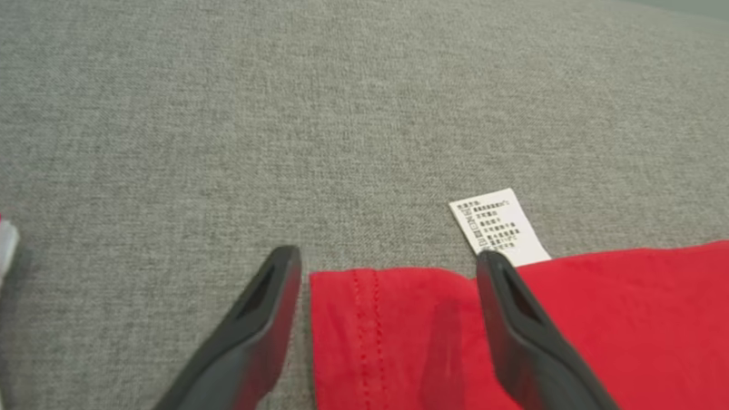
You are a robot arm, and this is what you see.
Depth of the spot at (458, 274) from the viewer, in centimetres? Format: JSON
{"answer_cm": 12.7}
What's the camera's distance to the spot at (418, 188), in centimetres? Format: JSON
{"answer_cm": 14.3}
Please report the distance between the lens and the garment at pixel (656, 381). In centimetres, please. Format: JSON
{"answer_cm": 12.2}
